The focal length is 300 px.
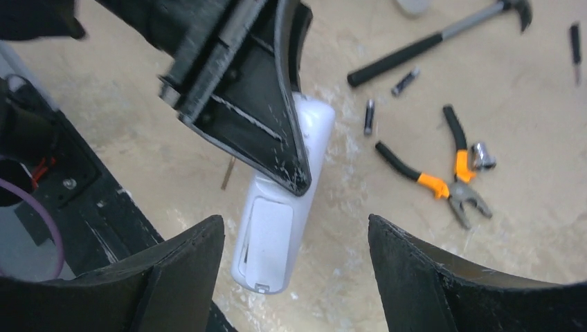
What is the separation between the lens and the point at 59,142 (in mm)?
405

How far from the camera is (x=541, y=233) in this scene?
31.8 cm

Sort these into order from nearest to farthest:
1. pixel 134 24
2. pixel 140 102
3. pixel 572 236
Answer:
pixel 134 24 → pixel 572 236 → pixel 140 102

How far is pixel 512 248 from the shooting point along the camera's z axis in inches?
12.51

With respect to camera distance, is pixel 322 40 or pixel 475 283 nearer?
pixel 475 283

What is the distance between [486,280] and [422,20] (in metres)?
0.412

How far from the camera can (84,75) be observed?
17.08 inches

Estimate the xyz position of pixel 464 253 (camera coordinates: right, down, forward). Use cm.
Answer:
(17.9, 9.0, 32.2)

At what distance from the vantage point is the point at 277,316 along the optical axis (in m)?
0.328

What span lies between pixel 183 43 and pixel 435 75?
0.318m

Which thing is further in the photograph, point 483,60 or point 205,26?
point 483,60

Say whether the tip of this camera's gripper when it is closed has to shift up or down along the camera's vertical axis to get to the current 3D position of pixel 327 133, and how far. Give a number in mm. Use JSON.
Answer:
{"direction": "up", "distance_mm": 50}

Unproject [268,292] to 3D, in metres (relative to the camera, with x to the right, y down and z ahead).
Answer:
(-0.021, 0.083, 0.205)

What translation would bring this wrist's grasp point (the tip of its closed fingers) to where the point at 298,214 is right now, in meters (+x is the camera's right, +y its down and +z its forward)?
(0.002, 0.003, 0.049)

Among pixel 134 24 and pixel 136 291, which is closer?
pixel 136 291

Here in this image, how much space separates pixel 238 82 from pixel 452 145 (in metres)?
0.279

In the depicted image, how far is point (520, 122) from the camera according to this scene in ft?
1.141

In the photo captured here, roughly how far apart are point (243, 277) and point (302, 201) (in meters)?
0.068

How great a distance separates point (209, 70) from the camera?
163 mm

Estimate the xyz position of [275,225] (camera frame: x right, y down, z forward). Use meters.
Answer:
(-0.015, 0.036, 0.198)

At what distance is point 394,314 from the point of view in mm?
108

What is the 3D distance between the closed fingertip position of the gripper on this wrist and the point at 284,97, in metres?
0.070

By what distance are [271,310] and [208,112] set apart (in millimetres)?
246

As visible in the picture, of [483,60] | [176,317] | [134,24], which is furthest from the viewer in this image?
[483,60]

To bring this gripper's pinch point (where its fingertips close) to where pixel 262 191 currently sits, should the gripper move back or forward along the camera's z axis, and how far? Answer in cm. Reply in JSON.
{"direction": "forward", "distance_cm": 4.8}

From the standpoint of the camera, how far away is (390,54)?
37.2 cm

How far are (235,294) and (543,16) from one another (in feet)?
1.667
